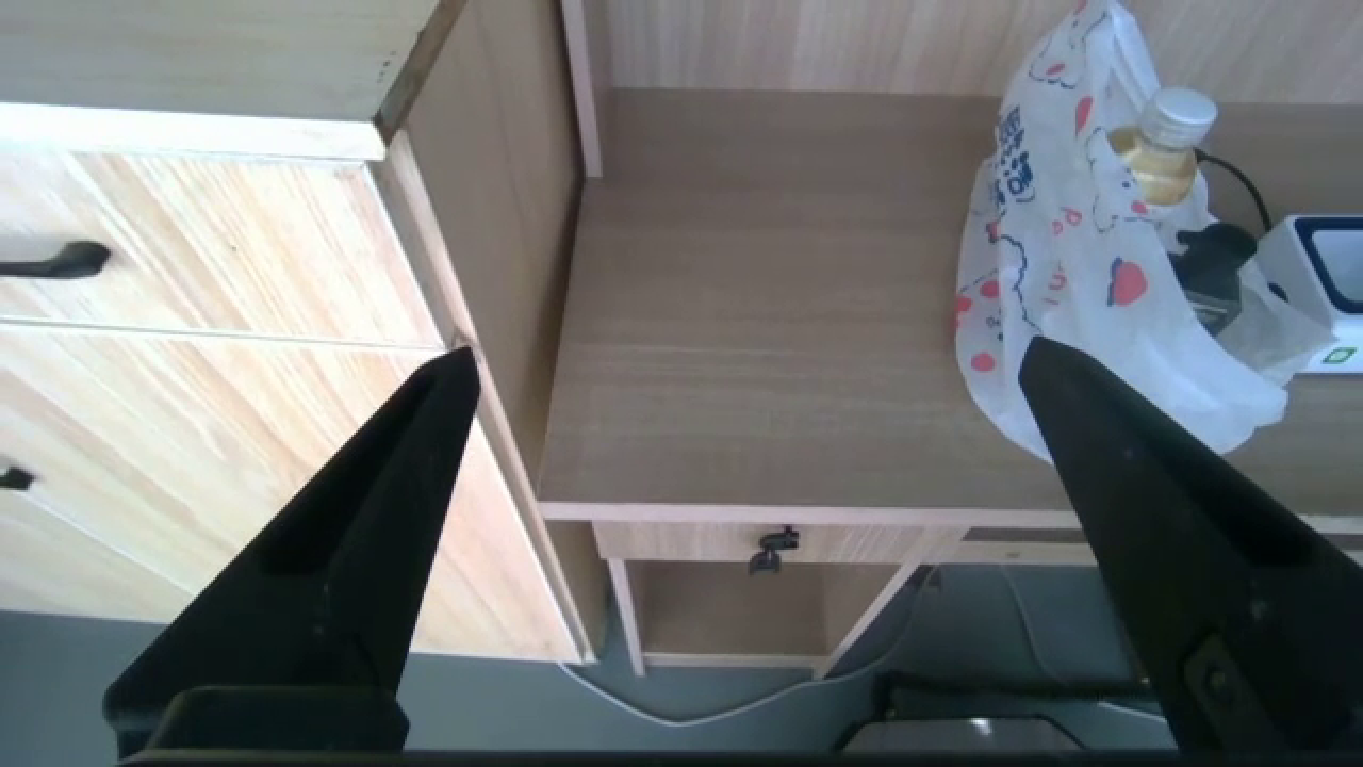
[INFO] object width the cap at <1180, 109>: 39mm
